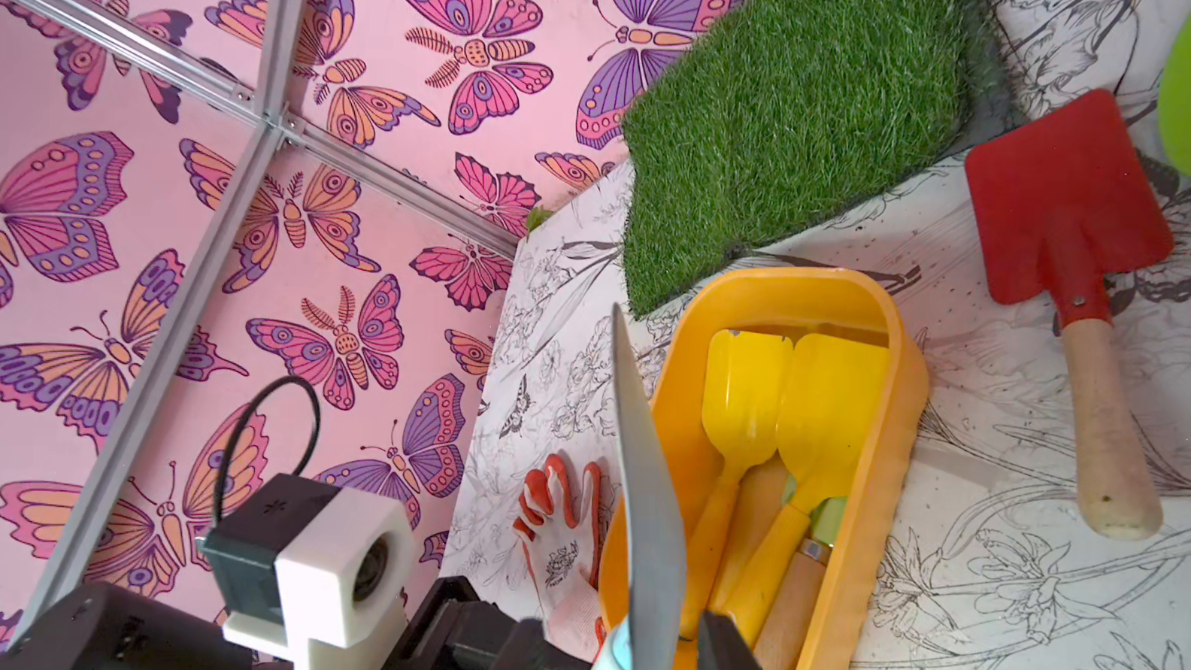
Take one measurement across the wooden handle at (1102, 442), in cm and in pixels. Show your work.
Physical size ~ 9.0 cm
Endpoints: (1069, 323), (1129, 539)
Size in pixels = sqrt((1129 - 1069)**2 + (539 - 323)**2) = 224 px
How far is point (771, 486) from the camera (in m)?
0.34
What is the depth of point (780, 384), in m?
0.34
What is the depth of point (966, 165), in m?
0.29
